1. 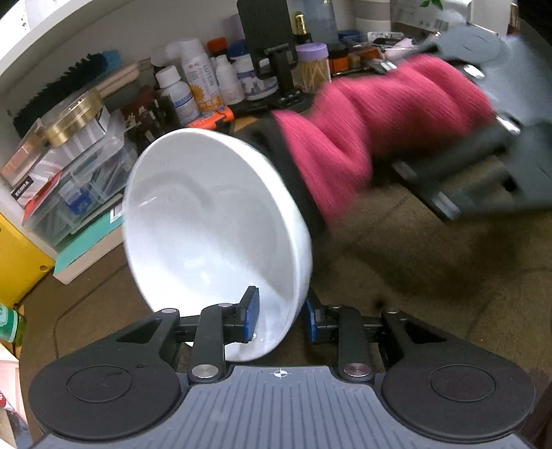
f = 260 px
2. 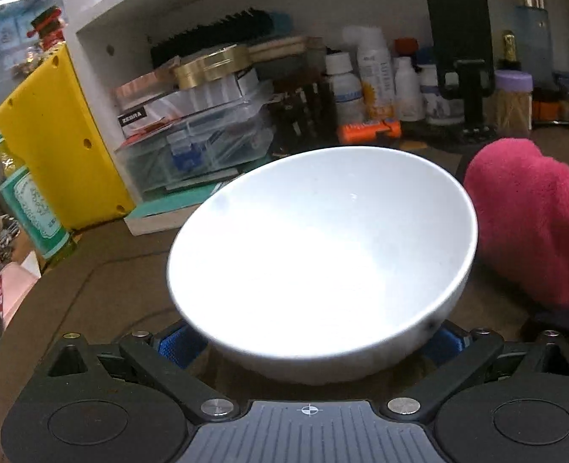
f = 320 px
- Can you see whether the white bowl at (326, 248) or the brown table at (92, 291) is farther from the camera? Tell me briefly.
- The brown table.
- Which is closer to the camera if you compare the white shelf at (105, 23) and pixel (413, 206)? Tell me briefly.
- It looks like pixel (413, 206) is nearer.
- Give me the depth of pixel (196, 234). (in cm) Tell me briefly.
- Roughly 14.3 centimeters from the viewpoint.
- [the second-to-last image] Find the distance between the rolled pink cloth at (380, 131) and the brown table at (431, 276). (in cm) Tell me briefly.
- Close to 11.7 centimeters.
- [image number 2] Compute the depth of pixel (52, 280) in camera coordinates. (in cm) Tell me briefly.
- About 28.4 centimeters from the camera.
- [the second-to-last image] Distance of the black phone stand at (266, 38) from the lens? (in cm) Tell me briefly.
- I'd estimate 24.8 centimeters.
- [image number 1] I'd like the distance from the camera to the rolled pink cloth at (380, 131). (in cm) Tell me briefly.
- 9.9 centimeters or so.
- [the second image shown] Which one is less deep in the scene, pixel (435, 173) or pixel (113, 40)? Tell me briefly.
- Should be pixel (435, 173).
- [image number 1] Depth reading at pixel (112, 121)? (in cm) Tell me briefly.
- That's 23.0 centimeters.
